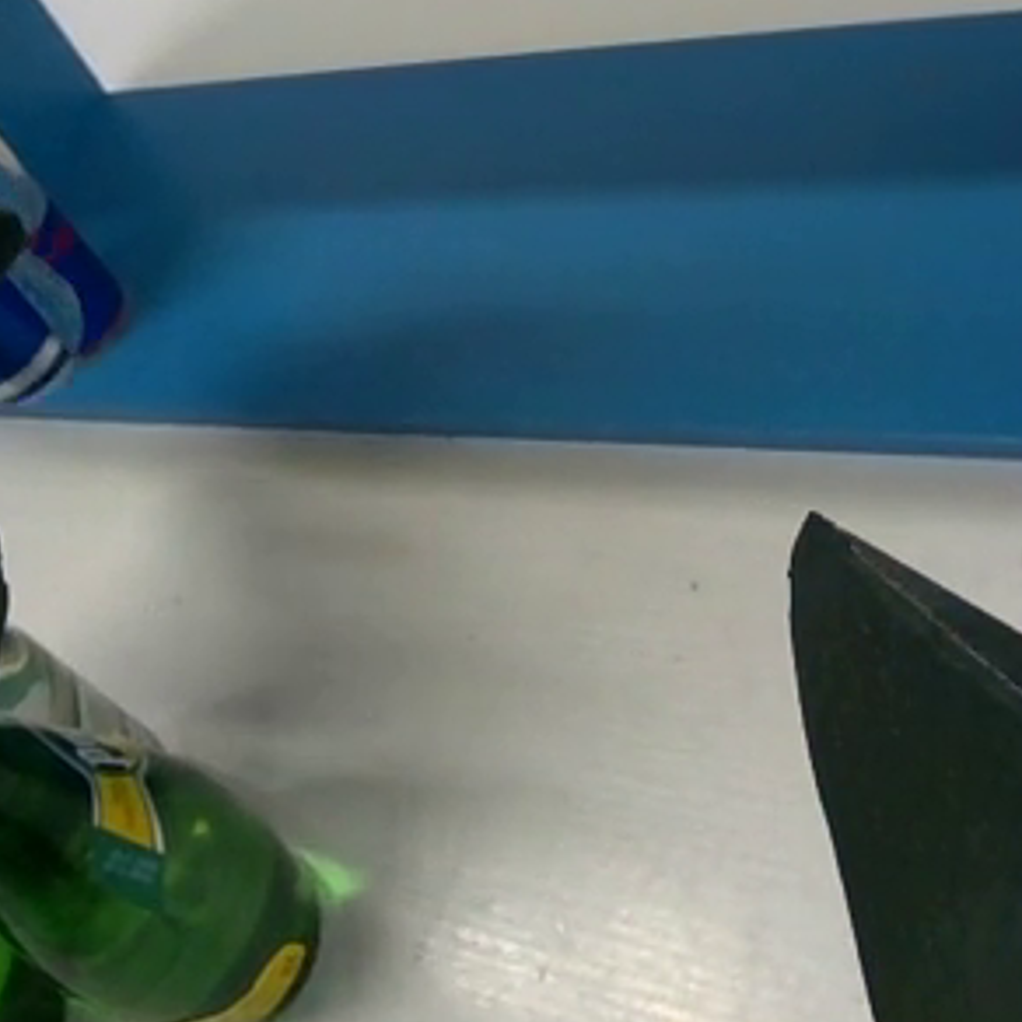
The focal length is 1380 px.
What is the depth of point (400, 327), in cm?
55.9
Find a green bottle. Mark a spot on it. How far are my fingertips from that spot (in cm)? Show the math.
Where the fingertips would meet: pixel (388, 558), depth ≈ 14.9 cm
Green bottle: pixel (110, 852), depth ≈ 34.3 cm
Ahead = object depth - fingertip depth = 34.3 - 14.9 = 19.4 cm
Right of the fingertips ≈ -7.7 cm
Down from the fingertips ≈ 9.8 cm
Total distance = √(ahead² + right² + down²) = √(19.4² + (-7.7)² + 9.8²) = 23.1 cm
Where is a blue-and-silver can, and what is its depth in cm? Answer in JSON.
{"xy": [47, 316], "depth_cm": 54.1}
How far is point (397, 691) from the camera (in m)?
0.47
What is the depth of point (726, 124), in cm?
56.0
